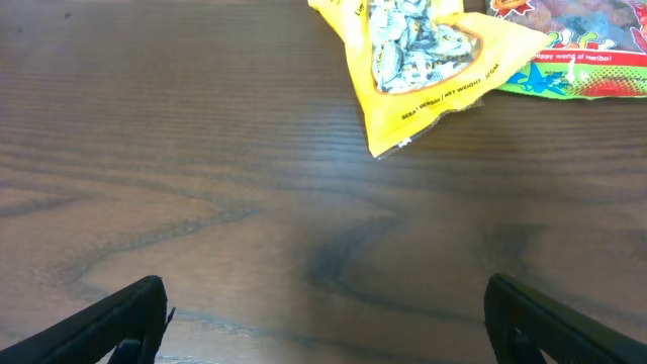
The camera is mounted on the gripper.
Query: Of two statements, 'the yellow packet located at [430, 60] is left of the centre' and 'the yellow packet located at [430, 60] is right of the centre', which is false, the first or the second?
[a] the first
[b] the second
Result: [a]
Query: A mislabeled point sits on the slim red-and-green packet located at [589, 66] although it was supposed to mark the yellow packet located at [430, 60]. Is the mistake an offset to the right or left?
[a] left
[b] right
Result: [b]
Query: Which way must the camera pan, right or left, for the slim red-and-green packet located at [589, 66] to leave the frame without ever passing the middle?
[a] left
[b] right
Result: [a]
